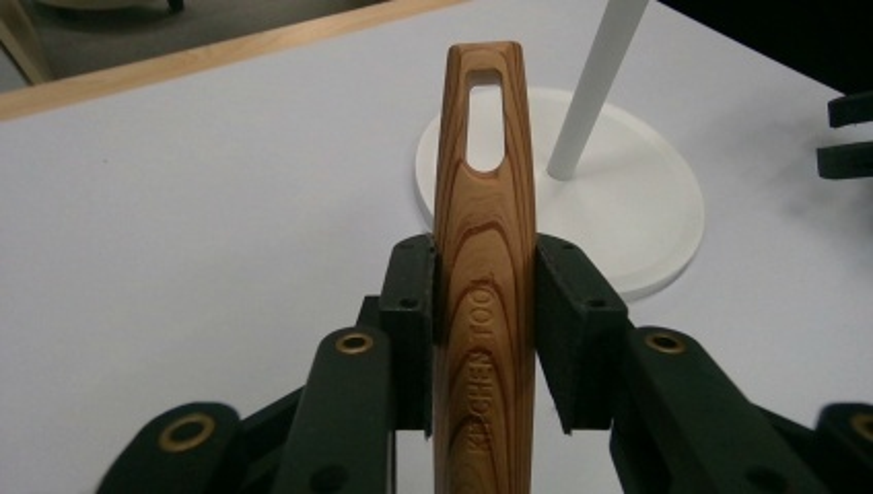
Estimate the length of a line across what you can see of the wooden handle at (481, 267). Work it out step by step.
True span ≈ 1.9 cm
Edge pixels: (440, 267), (531, 268)
Apparent span = √((531 − 440)² + (268 − 267)²) = 91 px
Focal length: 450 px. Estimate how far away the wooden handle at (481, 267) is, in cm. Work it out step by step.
Depth = focal length × true span ÷ apparent span = 450 × 1.9 ÷ 91 = 9.4 cm
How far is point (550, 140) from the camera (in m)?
0.35
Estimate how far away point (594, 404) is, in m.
0.08
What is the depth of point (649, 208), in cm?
31.5
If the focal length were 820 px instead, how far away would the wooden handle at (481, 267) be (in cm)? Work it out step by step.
Depth = focal length × true span ÷ apparent span = 820 × 1.9 ÷ 91 = 17.1 cm
